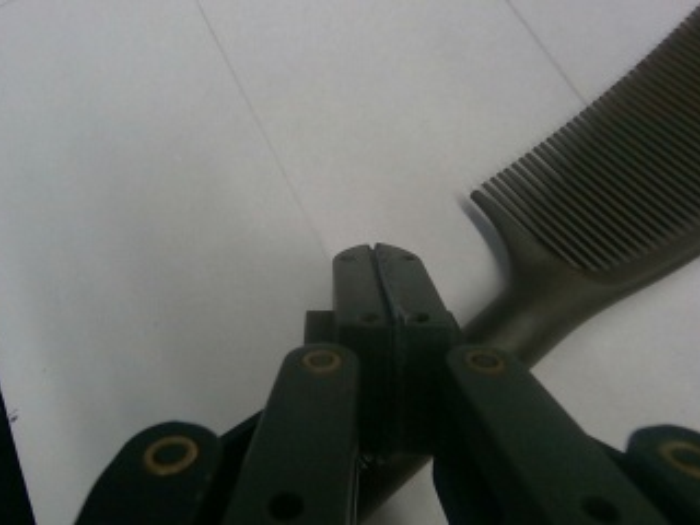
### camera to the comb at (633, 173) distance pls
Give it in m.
About 0.135 m.

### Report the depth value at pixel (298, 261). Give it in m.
About 0.144 m.

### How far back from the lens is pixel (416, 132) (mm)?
About 151 mm.

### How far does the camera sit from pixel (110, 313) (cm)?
About 14.5 cm.

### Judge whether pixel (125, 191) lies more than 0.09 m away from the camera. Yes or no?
Yes.

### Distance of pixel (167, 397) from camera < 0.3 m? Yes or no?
Yes.

